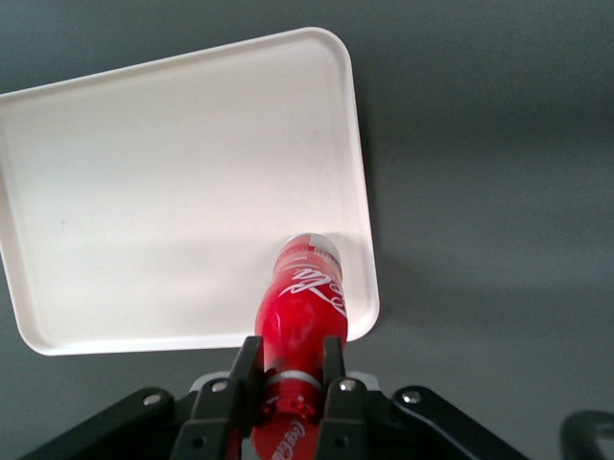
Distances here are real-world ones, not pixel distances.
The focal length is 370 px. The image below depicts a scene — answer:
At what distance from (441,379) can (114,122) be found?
380mm

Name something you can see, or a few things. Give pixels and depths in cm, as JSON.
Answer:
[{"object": "cream-pink tray", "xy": [144, 182], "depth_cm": 34.6}, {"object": "coke bottle", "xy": [300, 304], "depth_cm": 18.0}]

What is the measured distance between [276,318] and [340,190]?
166 millimetres

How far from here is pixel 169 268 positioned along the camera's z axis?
13.93 inches

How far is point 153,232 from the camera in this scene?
0.352 m

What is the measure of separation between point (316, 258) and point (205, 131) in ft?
0.559

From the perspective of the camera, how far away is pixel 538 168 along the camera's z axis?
29.0 cm

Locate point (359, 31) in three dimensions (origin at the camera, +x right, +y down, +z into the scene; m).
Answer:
(0.039, -0.162, 0.299)

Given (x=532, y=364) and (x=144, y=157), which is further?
(x=144, y=157)

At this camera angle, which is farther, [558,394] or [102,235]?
[102,235]

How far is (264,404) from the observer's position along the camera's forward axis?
12.8 cm

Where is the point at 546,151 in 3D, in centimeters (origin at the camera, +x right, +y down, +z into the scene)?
(18.4, -6.2, 28.8)

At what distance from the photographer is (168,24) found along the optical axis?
1.061 ft

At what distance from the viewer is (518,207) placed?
297mm

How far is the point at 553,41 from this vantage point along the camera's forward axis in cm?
27.8

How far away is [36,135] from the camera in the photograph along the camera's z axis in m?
0.358

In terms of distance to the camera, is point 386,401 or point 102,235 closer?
point 386,401

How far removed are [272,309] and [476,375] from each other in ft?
0.754
